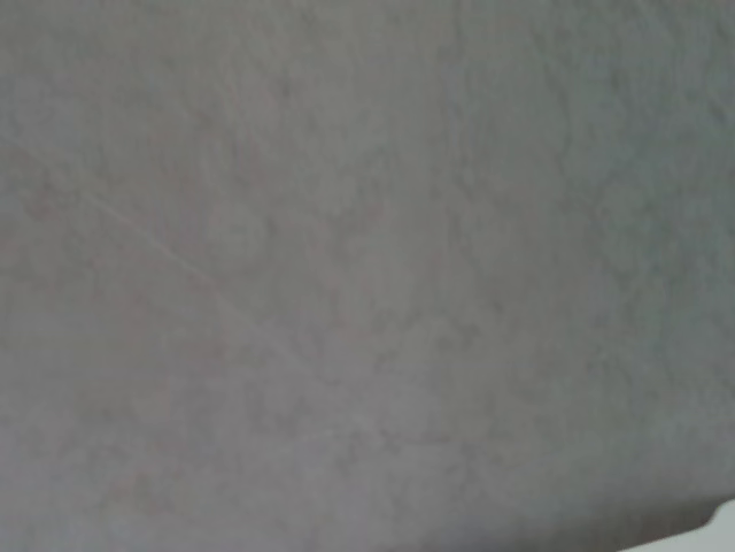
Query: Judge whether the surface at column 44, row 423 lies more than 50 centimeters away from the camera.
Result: No
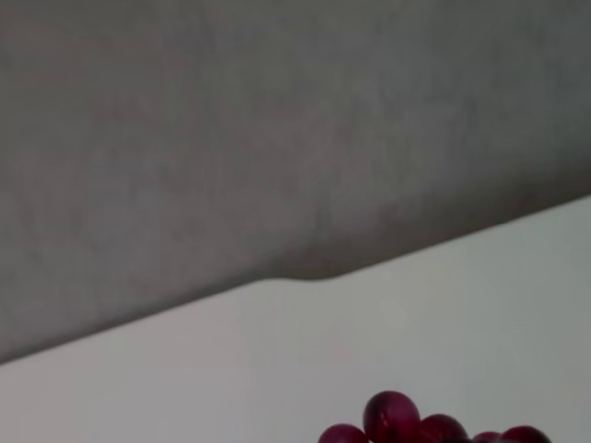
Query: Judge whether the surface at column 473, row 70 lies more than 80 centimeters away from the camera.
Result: No
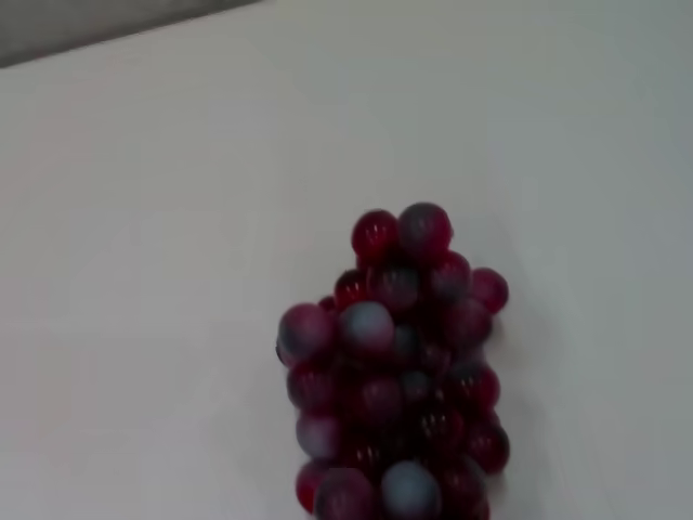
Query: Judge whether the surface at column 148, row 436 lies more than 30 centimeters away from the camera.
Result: No
